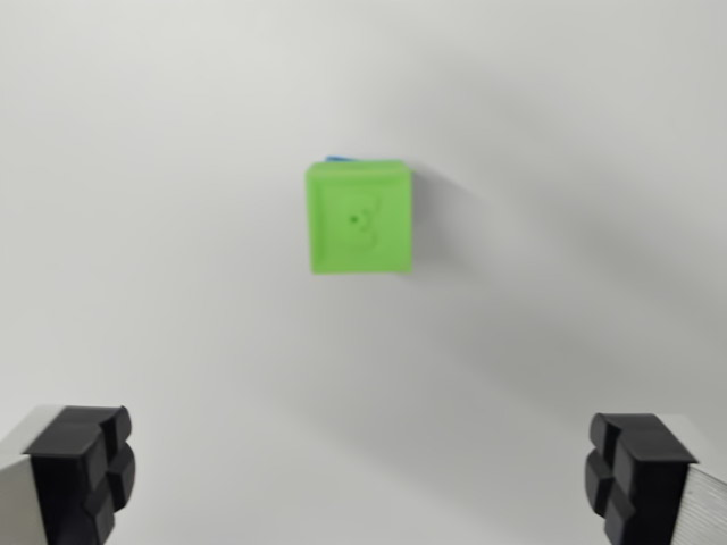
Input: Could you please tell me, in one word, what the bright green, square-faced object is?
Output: Block
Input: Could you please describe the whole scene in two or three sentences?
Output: A bright green block sits on a plain, pale surface, with a small bit of something blue peeking out from behind it. Two black gripper fingers reach in from the lower left and lower right corners, and soft shadows fall across the right side of the surface.
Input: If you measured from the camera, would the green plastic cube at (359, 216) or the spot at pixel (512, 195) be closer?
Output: the green plastic cube at (359, 216)
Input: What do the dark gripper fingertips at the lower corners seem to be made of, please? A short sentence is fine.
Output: They seem to be made of black plastic or rubber.
